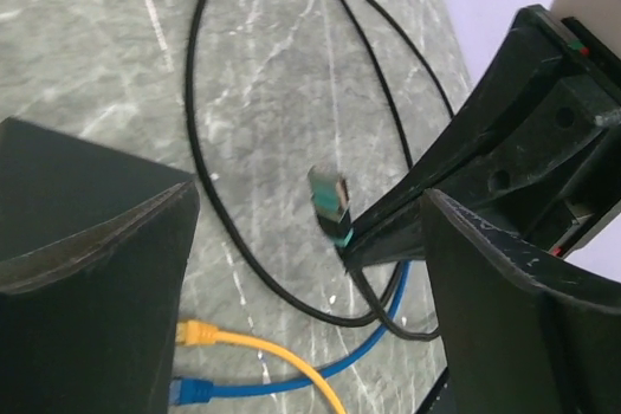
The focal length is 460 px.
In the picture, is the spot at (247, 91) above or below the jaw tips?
above
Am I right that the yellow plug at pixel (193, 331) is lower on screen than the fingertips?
yes
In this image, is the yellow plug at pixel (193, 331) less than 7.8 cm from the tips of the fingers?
no
